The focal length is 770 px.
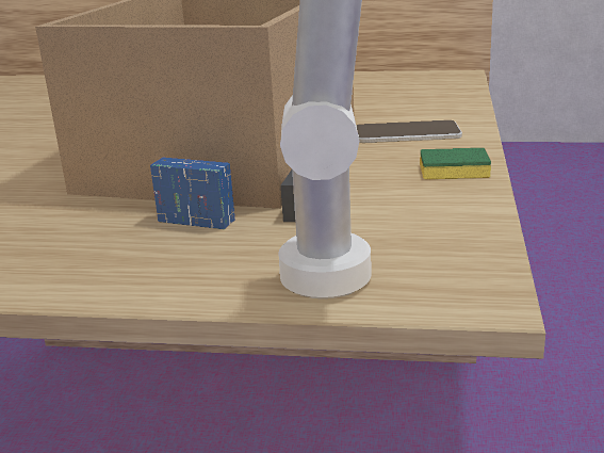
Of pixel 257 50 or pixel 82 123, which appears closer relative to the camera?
pixel 257 50

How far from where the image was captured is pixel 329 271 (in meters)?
0.727

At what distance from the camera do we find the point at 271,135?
0.919 meters

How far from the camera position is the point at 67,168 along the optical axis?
1.024 metres

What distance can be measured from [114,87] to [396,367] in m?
1.146

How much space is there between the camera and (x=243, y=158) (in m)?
0.942

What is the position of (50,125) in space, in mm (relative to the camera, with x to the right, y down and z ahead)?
(-438, -176, 1358)

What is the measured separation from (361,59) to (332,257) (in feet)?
3.117

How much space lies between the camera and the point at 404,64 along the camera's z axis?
1599mm

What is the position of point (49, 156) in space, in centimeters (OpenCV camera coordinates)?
(-38.8, -10.8, 119.7)

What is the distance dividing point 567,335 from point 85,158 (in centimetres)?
139.6

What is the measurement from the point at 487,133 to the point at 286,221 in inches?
16.98

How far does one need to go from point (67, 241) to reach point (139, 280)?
0.490 ft

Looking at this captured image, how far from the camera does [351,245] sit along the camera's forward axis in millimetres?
763

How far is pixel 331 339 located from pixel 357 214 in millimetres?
252

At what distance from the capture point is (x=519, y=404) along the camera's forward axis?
171.1 centimetres

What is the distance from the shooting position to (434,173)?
1014mm

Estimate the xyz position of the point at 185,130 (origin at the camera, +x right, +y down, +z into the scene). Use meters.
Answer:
(-0.142, -0.117, 0.950)

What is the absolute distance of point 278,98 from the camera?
91.9cm
